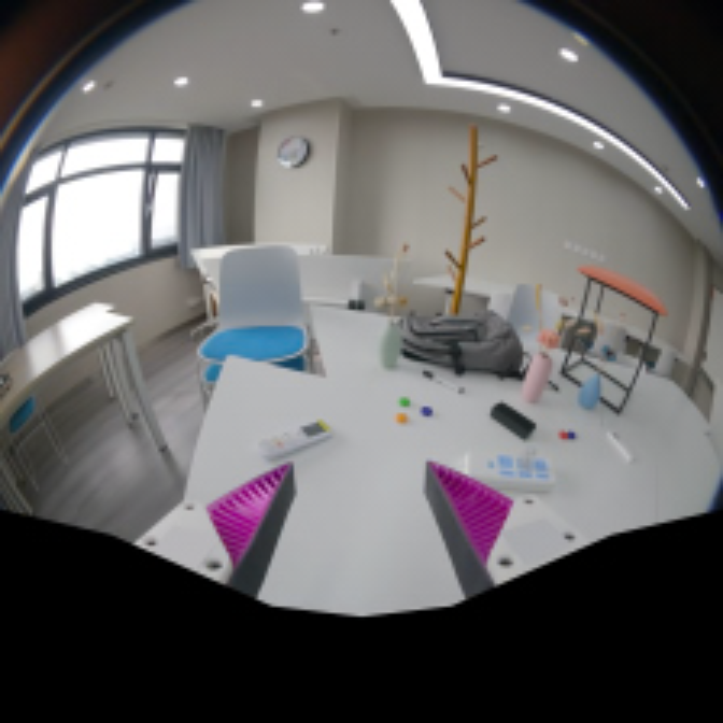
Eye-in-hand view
**Question:** Check whether the distance from the camera to the point at <214, 192> is below 5 m.
**Answer:** Yes

**Question:** Is the white-faced round clock at <295, 150> or is the spot at <256, 340> the farther one from the camera?
**Answer:** The white-faced round clock

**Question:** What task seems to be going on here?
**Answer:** Possibly picking up or sorting tabletop objects

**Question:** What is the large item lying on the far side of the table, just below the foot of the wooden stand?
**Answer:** It is a grey backpack.

**Question:** how far away is the bare light-brown wooden branching stand at <469, 214> from the camera in this shot
**Answer:** ~1.22 m

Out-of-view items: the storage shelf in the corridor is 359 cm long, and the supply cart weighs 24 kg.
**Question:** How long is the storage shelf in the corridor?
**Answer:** The storage shelf in the corridor is 359 cm long.

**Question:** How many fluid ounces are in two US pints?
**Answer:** There are 32 US fluid ounces in two US pints.

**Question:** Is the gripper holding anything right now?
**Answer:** No, the gripper's jaws are open and empty.

